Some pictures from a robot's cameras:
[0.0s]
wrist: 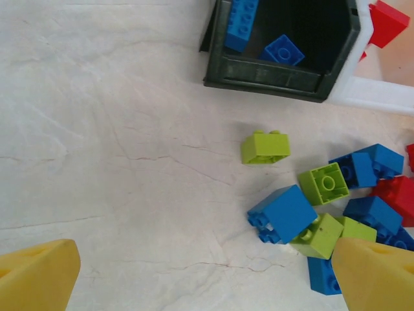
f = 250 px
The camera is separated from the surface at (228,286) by 204 millimeters.
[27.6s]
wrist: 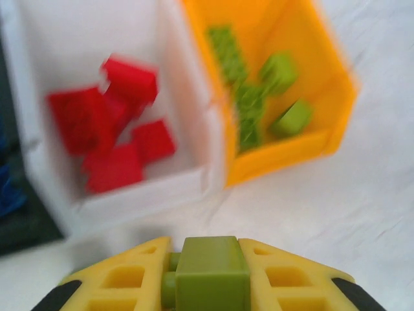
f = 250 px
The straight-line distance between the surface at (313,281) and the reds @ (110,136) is 175 millimeters.
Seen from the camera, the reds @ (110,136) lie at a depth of 198 millimeters.
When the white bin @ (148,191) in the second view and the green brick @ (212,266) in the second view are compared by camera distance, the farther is the white bin.
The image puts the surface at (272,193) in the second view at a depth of 250 millimeters.
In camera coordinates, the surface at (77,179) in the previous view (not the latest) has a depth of 199 millimeters.
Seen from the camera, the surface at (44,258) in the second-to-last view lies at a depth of 75 millimeters.
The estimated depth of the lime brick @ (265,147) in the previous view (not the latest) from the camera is 210 millimeters.
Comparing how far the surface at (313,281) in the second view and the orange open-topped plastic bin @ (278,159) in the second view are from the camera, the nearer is the surface at (313,281) in the second view.
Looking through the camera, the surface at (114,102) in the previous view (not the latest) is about 223 millimeters away.
